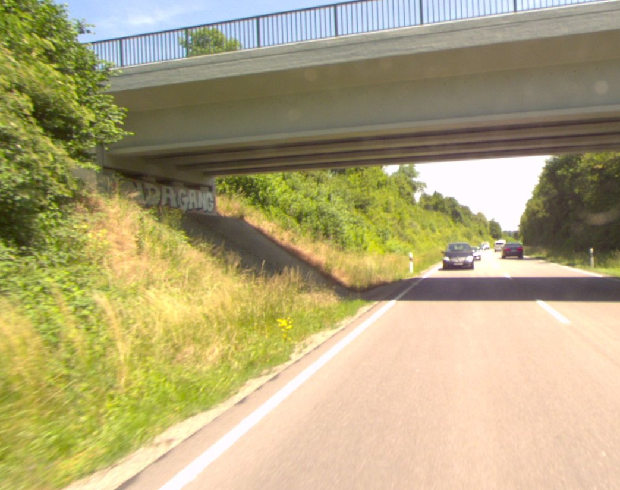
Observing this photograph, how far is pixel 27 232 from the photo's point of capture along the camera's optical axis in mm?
11945

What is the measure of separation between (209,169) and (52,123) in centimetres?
1045

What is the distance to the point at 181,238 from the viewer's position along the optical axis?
17742 mm

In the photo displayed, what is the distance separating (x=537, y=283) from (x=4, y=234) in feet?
51.0

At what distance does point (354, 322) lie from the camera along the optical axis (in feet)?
40.0

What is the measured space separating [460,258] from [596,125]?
15062 millimetres

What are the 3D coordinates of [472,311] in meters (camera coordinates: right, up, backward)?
(3.85, -1.57, -12.16)

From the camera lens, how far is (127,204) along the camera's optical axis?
18.7 meters

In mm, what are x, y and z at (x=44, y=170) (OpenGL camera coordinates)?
(-4519, 1347, -11558)

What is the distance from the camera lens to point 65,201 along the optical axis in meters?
14.1

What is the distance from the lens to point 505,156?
20.2 meters

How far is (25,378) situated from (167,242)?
10.6 meters

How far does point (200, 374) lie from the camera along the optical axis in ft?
24.8

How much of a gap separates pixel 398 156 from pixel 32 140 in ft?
39.4

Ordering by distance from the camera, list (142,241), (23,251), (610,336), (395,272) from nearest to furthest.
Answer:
(610,336) → (23,251) → (142,241) → (395,272)

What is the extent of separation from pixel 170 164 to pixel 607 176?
28.7 metres

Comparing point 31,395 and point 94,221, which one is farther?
point 94,221

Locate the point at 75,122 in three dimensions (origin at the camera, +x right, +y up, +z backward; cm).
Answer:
(-469, 261, -1344)

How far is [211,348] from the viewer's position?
8130 mm

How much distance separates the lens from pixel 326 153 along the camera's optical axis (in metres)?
19.3

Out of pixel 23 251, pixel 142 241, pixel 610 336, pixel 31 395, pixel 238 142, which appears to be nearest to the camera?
pixel 31 395

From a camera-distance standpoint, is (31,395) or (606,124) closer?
(31,395)
